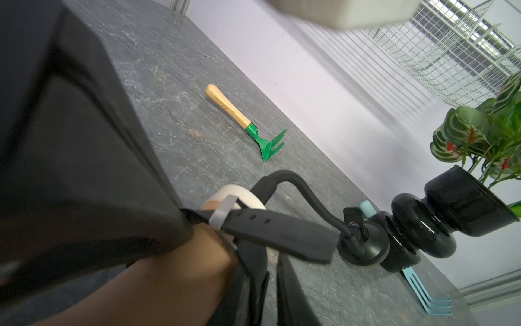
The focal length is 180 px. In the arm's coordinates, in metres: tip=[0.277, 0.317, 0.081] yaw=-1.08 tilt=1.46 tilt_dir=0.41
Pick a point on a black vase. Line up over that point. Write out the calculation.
Black vase: pixel (460, 206)
Spot straight below the gripper: (207, 309)
Error right in the image ≈ 0.296 m
Error up in the image ≈ 0.132 m
Image right, in the arm's axes = (cos(yaw), sin(yaw)) = (cos(-1.08), sin(-1.08)) = (0.471, -0.882)
Image up, in the arm's axes = (-sin(yaw), cos(yaw)) = (0.882, 0.471)
Move = error right × image right + error up × image up = 0.296 × (0.471, -0.882) + 0.132 × (0.882, 0.471) = (0.256, -0.199) m
Target = tip + move = (0.277, 0.317) + (0.256, -0.199) = (0.533, 0.118) m
Length of the move = √(0.256² + (-0.199)²) = 0.324 m
Lined up before the move (within 0.02 m)? 0.324 ≥ 0.02, so no
